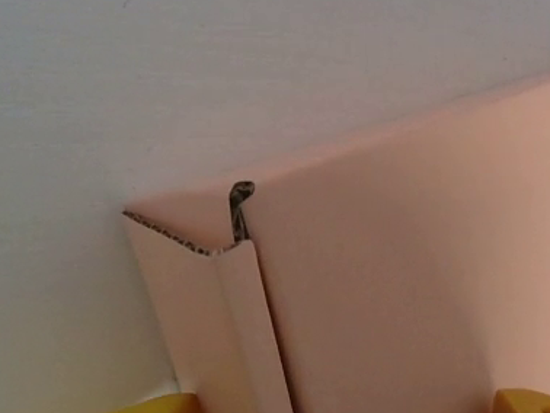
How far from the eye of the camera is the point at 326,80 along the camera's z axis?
0.366 ft

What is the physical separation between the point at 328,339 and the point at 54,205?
4.7cm

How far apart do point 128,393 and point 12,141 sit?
4.5 cm

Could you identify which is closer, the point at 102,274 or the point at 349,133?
the point at 102,274

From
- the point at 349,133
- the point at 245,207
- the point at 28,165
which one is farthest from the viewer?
the point at 349,133

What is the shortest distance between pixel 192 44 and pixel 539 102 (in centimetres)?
5.8

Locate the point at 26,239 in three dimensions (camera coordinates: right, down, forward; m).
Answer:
(-0.037, 0.005, 0.089)

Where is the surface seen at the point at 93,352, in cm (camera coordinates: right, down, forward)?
(-2.9, 2.4, 9.6)

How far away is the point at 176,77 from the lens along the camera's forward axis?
0.096 meters

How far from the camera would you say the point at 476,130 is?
8.3 centimetres

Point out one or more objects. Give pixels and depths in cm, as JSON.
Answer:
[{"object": "salmon-pink paper box", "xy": [512, 242], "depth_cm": 8.8}]

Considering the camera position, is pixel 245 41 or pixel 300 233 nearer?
pixel 300 233

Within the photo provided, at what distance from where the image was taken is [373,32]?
115 millimetres

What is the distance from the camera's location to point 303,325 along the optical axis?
0.228 ft

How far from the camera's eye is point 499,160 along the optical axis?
0.085 meters

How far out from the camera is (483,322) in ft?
0.282

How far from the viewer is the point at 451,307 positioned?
0.082 metres
